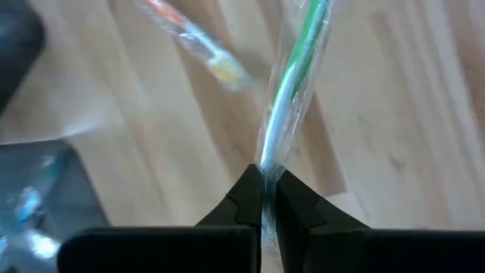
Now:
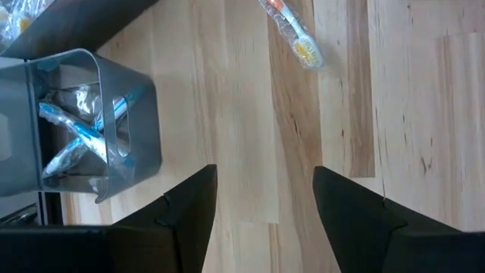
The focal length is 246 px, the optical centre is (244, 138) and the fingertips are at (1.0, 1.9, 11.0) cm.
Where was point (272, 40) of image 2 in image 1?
[186, 65]
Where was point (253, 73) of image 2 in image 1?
[177, 108]
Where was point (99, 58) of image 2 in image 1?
out of view
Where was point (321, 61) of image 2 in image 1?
[248, 76]
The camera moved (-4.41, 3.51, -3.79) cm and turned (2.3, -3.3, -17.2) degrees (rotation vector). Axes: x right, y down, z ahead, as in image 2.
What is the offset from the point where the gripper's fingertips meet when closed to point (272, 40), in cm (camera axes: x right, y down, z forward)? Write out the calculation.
Match in image 1: (186, 65)
Lens distortion: small
Corrected for the turn = (186, 65) rotated by (-2.3, 3.3, 17.2) degrees = (223, 65)
Shift in x = 223 - 272 = -49 px
Pixels from centre = 223 - 244 = -21 px
Depth = (focal length · move right - pixels from centre · move ahead) / shift = (246 · (-4.41) - (-21) · (-3.79)) / (-49) = (-1084.86 - 79.59) / (-49) = -1164.45 / (-49) = 23.8 cm
Right of the camera = (x - centre x) · depth / focal length = (272 - 244) · 23.8 / 246 = 2.7 cm
Down from the camera = (y - centre y) · depth / focal length = (40 - 138) · 23.8 / 246 = -9.5 cm
Offset = (right, down, depth) - fingertips = (2.7, -9.5, 23.8) - (1.0, 1.9, 11.0) = (1.7, -11.4, 12.8) cm
Would closing now pinch that exact spot? no
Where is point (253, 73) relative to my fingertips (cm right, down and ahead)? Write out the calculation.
Match in image 1: (177, 108)
Lens distortion: small
Corrected for the turn = (177, 108) rotated by (-2.3, 3.3, 17.2) degrees = (202, 102)
Shift in x = 202 - 253 = -51 px
Pixels from centre = 202 - 244 = -42 px
Depth = (focal length · move right - pixels from centre · move ahead) / shift = (246 · (-4.41) - (-42) · (-3.79)) / (-51) = (-1084.86 - 159.18) / (-51) = -1244.04 / (-51) = 24.4 cm
Right of the camera = (x - centre x) · depth / focal length = (253 - 244) · 24.4 / 246 = 0.9 cm
Down from the camera = (y - centre y) · depth / focal length = (73 - 138) · 24.4 / 246 = -6.4 cm
Offset = (right, down, depth) - fingertips = (0.9, -6.4, 24.4) - (1.0, 1.9, 11.0) = (-0.1, -8.3, 13.4) cm
Would closing now pinch that exact spot? no
